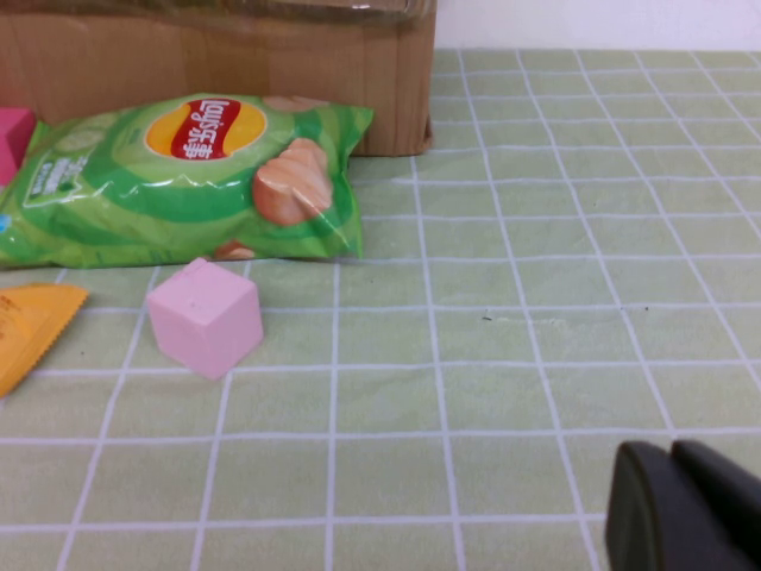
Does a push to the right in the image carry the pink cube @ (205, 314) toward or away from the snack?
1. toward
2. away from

2

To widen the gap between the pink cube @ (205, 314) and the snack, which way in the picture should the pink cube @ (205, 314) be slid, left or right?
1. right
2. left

1

